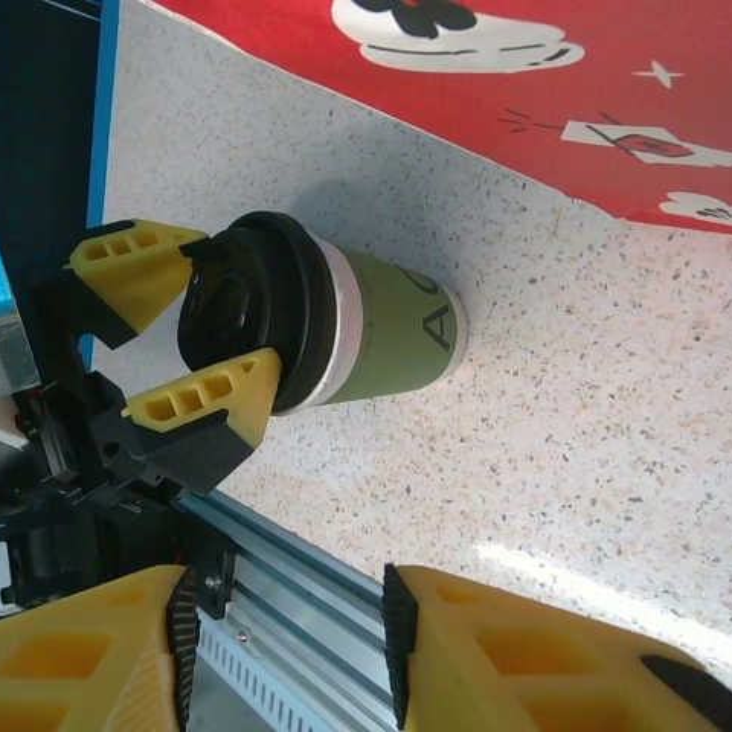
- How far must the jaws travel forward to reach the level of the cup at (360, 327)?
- Something like 16.6 cm.
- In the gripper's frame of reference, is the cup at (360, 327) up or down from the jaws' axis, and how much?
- It's 2.2 cm down.
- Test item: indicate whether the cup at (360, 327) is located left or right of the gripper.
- It's right for the cup at (360, 327).
